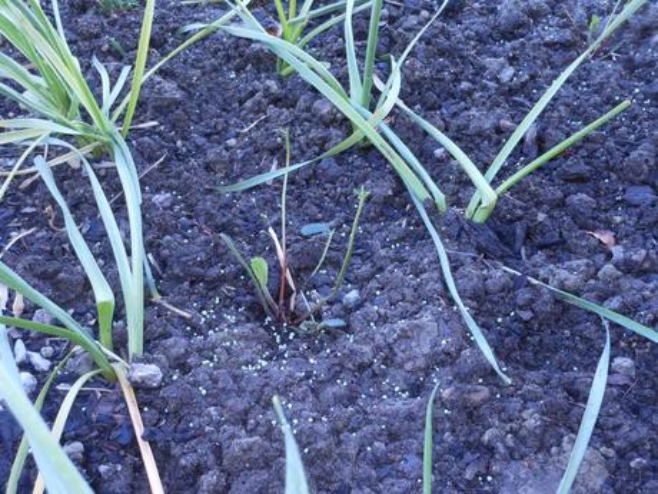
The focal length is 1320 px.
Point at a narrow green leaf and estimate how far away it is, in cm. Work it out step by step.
Location: (135, 245)
Edges: (118, 133), (140, 354)
Size in pixels = √((140 - 118)² + (354 - 133)²) = 222 px
Actual size ≈ 15.2 cm
Depth = focal length · actual size / size in pixels = 1320 · 15.2 / 222 = 90.4 cm
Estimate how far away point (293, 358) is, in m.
0.919
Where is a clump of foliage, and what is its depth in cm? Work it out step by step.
Location: (288, 288)
Edges: (286, 132), (286, 324)
Size in pixels = 324 - 132 = 192 px
Actual size ≈ 13.9 cm
Depth = focal length · actual size / size in pixels = 1320 · 13.9 / 192 = 95.6 cm
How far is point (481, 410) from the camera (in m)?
0.882
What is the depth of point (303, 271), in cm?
98.6
